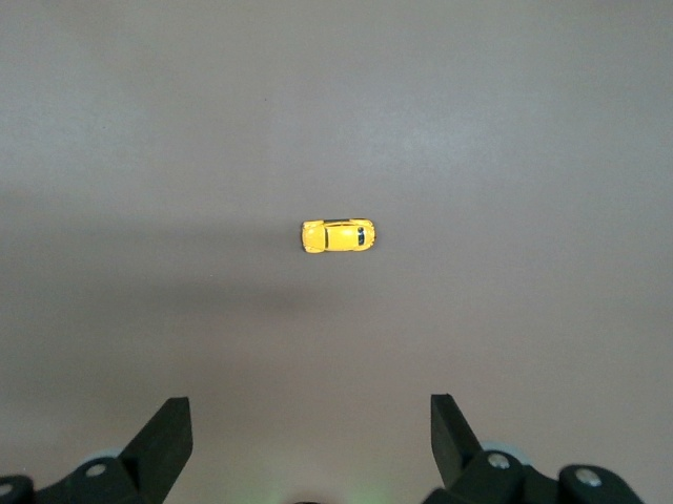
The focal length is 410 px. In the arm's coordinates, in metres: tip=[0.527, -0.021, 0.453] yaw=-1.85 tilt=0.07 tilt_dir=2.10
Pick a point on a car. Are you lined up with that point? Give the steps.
Car: at (337, 234)
Going straight down, the gripper lands at: (343, 245)
Error right in the picture ≈ -0.010 m
Error up in the picture ≈ 0.016 m
Picture right, in the arm's axes = (cos(yaw), sin(yaw)) = (cos(-1.85), sin(-1.85)) = (-0.276, -0.961)
Picture up, in the arm's axes = (-sin(yaw), cos(yaw)) = (0.961, -0.276)
Move = error right × picture right + error up × picture up = -0.010 × (-0.276, -0.961) + 0.016 × (0.961, -0.276) = (0.018, 0.005) m
New position = tip + move = (0.527, -0.021) + (0.018, 0.005) = (0.545, -0.016) m
Distance to move = √(0.018² + 0.005²) = 0.019 m
Lined up (within 0.02 m)? 0.019 < 0.02, so yes
